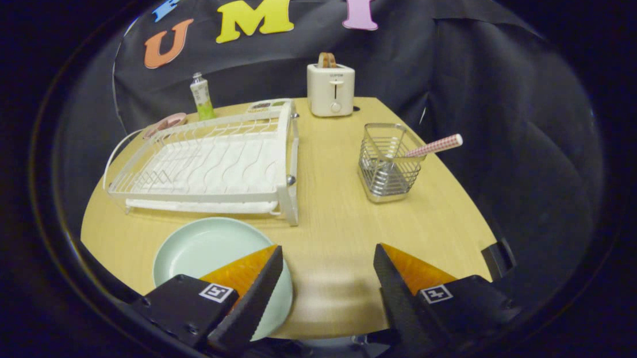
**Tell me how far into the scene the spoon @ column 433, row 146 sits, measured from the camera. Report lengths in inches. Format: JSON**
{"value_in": 7.0}

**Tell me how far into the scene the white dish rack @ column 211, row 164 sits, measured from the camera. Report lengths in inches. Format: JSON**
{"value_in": 13.8}

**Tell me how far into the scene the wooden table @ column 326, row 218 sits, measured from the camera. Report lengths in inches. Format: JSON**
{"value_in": 10.3}

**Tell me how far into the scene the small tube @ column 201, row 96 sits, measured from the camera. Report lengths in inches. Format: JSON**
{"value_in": 18.0}

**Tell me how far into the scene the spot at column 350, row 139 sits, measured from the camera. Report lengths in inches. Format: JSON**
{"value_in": 17.1}

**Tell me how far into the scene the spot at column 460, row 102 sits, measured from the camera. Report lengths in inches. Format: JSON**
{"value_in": 22.2}

